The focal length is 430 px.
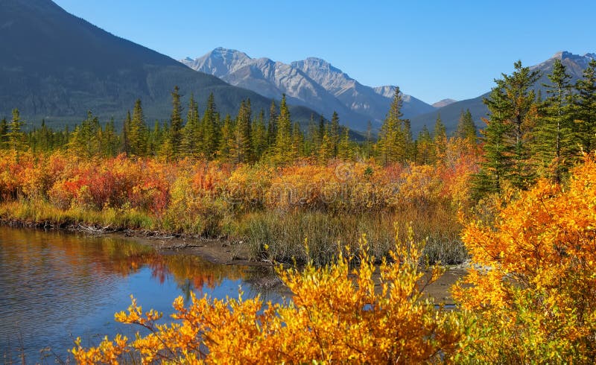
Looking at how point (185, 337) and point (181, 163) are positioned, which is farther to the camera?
point (181, 163)

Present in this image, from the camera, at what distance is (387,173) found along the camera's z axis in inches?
989

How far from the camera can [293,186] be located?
19.4 metres

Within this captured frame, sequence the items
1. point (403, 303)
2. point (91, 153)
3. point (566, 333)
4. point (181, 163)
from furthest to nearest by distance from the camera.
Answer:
point (91, 153)
point (181, 163)
point (566, 333)
point (403, 303)

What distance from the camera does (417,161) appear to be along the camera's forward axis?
6159 cm

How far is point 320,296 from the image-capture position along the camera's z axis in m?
3.09

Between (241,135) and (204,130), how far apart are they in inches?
305

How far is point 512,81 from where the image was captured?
22.9 meters

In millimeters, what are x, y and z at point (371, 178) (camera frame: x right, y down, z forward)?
(3580, -200, 20766)

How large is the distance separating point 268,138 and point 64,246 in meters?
50.1

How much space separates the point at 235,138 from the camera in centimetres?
5528

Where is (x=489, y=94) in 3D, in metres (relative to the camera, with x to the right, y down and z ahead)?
(10.41, -4.75, 23.09)

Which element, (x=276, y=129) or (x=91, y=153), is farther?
(x=276, y=129)

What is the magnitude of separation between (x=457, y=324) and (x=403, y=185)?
659 inches

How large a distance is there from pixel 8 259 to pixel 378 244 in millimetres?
12530

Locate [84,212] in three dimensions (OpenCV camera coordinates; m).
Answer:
(-10.58, 1.50, 21.09)

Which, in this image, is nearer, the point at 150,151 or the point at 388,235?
the point at 388,235

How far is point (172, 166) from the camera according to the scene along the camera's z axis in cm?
2761

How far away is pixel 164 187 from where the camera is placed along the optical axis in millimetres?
22188

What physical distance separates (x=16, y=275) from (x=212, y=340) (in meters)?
12.3

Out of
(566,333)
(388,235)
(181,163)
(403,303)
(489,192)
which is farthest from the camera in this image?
(181,163)

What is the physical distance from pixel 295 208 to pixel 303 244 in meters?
3.86

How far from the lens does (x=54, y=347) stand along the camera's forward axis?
7809 mm
